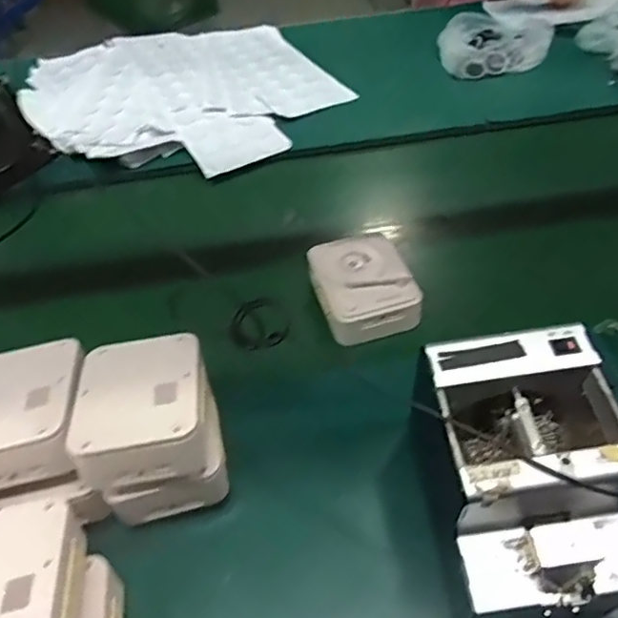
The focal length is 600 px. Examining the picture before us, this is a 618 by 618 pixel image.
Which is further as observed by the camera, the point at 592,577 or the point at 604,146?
the point at 604,146

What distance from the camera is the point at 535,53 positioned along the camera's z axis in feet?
3.324

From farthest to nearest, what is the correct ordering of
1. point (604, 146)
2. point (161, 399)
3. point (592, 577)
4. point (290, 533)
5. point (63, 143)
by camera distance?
point (604, 146) > point (63, 143) > point (290, 533) > point (161, 399) > point (592, 577)

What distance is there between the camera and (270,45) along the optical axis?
1096 millimetres

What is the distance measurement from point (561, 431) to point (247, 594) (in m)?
0.295

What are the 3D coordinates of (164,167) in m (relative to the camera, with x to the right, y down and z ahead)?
(-0.210, -0.205, 0.883)

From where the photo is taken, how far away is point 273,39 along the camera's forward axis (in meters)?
1.109

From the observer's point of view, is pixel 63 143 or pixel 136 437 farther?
pixel 63 143

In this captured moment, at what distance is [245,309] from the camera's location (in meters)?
0.462

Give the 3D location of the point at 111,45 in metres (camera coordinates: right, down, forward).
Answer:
(-0.360, -0.479, 1.116)

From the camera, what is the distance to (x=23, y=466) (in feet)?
1.506

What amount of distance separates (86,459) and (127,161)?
0.564 m

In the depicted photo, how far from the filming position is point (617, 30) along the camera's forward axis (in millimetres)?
962

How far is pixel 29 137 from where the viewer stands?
876mm

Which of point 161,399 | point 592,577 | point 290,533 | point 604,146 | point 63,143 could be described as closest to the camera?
point 592,577

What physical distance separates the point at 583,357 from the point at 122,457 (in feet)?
1.137

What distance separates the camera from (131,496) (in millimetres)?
476

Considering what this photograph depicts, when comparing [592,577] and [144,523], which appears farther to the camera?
[144,523]

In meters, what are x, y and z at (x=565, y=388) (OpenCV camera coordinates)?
(0.193, 0.060, 0.444)

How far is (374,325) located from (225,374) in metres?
0.162

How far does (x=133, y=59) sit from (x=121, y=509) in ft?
2.814

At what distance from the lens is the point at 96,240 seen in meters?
0.799

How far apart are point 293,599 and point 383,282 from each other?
326mm
